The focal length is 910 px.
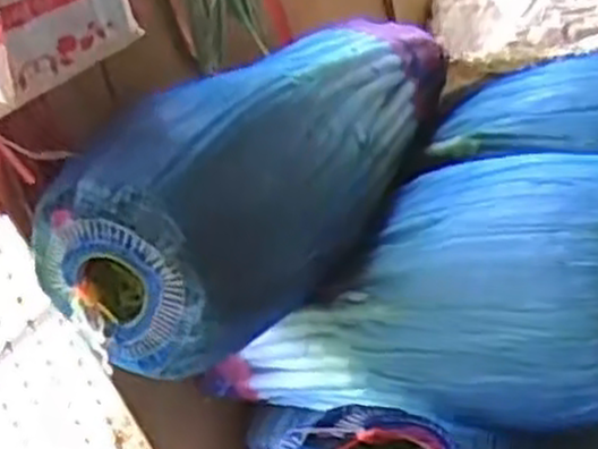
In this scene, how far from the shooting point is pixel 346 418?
36.75 inches

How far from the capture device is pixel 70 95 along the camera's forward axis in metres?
1.000

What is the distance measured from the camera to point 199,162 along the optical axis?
0.899m

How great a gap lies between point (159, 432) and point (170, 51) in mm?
505

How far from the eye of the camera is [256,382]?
3.990 ft

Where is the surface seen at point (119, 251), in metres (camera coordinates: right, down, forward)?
(-0.175, 0.026, 0.904)

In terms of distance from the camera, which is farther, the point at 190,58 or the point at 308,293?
the point at 190,58

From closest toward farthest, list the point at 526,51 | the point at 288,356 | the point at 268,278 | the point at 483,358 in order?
the point at 483,358 → the point at 268,278 → the point at 288,356 → the point at 526,51

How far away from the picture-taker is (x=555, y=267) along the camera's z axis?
83.0 cm

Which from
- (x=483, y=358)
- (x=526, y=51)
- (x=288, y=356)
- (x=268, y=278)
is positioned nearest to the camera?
(x=483, y=358)

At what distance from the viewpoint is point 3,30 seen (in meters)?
0.891

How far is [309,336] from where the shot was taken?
108.5 cm

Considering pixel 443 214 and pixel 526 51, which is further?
pixel 526 51

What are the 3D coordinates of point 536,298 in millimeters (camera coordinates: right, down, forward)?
(222, 69, 835)

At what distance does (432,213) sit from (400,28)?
0.359 meters

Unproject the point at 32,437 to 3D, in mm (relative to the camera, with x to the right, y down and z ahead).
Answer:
(-336, 269, 1167)

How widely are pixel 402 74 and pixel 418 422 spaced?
497mm

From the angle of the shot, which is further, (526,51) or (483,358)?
(526,51)

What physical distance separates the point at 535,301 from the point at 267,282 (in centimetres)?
28.8

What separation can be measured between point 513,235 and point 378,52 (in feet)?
1.340

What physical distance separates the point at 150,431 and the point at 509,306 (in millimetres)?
585

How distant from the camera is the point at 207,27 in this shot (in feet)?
3.769

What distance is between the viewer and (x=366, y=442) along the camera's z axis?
90.4 centimetres
